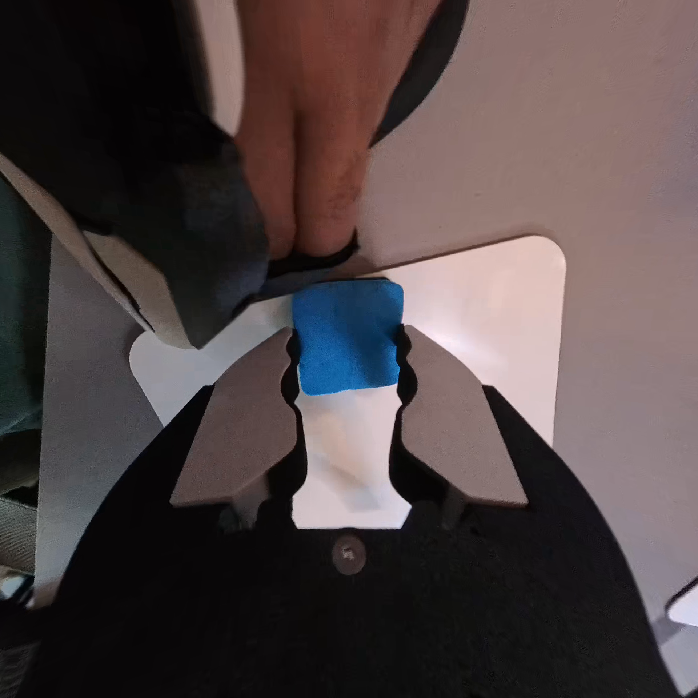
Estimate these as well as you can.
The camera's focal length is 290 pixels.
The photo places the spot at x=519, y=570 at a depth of 4.8 cm.
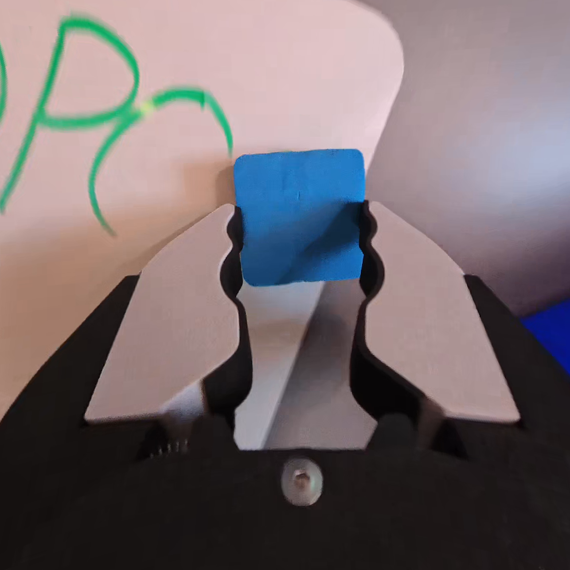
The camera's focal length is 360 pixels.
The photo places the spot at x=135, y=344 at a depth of 7.8 cm.
